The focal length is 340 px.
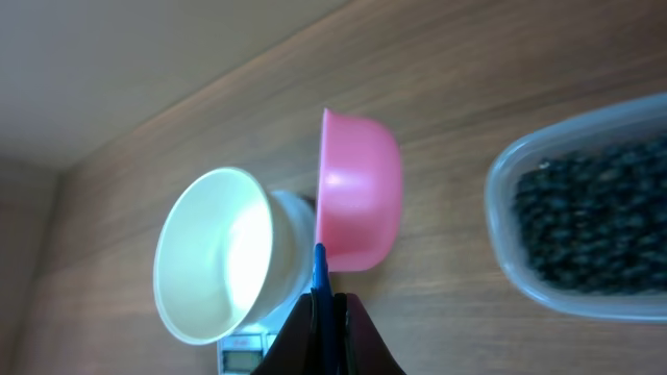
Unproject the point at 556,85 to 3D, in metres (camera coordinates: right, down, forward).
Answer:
(0.198, -0.089, 0.293)

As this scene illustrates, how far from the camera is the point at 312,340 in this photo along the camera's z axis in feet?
0.221

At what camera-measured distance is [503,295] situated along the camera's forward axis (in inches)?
10.73

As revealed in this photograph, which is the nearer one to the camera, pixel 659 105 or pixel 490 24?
pixel 659 105

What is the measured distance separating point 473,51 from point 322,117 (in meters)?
0.187

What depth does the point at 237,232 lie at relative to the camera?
1.306ft

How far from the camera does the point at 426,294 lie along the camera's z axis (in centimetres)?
30.5

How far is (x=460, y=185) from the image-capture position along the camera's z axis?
31.5 centimetres

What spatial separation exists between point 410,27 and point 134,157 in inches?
23.05

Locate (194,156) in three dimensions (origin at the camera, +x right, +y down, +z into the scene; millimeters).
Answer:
(-228, -51, 568)

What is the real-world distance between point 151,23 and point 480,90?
45.7cm

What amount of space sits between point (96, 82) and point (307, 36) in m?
0.396

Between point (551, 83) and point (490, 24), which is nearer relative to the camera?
point (551, 83)

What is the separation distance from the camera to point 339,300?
86mm

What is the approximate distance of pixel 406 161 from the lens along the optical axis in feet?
1.153

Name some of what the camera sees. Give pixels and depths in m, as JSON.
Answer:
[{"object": "display", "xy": [242, 358], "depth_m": 0.373}]

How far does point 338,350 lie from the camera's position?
0.077 meters

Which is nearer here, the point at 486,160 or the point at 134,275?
the point at 486,160
